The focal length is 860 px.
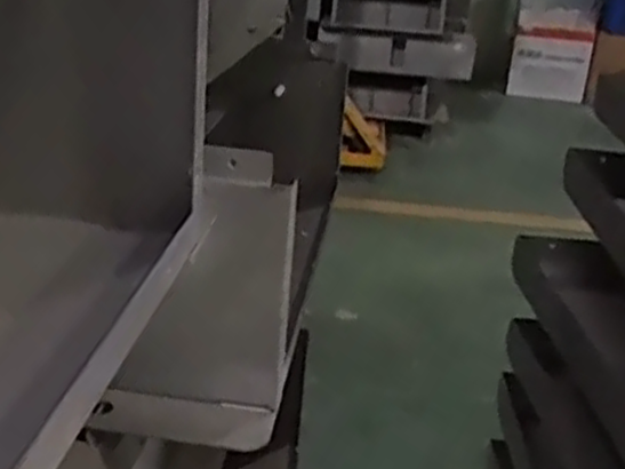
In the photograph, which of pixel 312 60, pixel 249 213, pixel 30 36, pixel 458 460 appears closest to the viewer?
pixel 30 36

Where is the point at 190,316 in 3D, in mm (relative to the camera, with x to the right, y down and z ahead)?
(-71, 47, 496)

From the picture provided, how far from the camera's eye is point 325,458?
4.568 ft

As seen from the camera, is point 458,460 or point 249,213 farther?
point 458,460

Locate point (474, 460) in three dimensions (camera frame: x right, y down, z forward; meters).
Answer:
(0.262, 0.364, 1.397)

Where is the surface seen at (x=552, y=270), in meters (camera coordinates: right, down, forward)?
(0.211, 0.032, 0.764)

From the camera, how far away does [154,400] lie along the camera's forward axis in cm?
50.0

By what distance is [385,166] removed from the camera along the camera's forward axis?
268.2 centimetres

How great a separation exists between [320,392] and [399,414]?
0.437 ft

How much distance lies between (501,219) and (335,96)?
173.1cm

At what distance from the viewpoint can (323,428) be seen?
4.585 ft

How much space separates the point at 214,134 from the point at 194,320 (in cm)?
32.4

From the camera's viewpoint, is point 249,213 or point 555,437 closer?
point 249,213

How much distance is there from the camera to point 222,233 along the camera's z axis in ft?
1.551

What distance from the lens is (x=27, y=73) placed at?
1.031 feet

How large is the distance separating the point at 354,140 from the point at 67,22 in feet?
8.295

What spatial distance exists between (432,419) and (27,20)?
1.352 m

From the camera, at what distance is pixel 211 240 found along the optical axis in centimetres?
47.6

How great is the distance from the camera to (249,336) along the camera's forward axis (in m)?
0.492

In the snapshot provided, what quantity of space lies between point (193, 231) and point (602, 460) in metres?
0.405

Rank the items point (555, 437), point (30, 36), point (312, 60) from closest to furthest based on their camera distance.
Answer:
point (30, 36) < point (555, 437) < point (312, 60)

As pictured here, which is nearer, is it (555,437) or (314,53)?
(555,437)

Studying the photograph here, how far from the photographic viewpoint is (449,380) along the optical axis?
154.3cm
